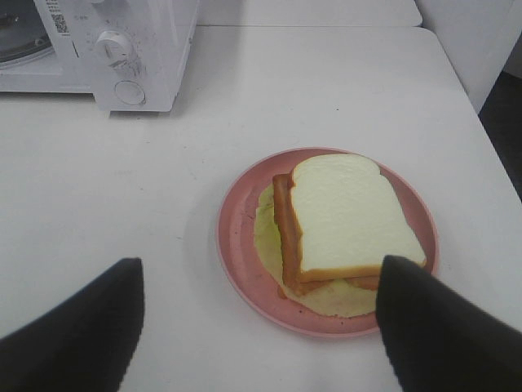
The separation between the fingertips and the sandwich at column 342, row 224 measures 25 cm.
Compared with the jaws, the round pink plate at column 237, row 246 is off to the left.
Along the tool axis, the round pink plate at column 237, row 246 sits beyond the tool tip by 24 cm.
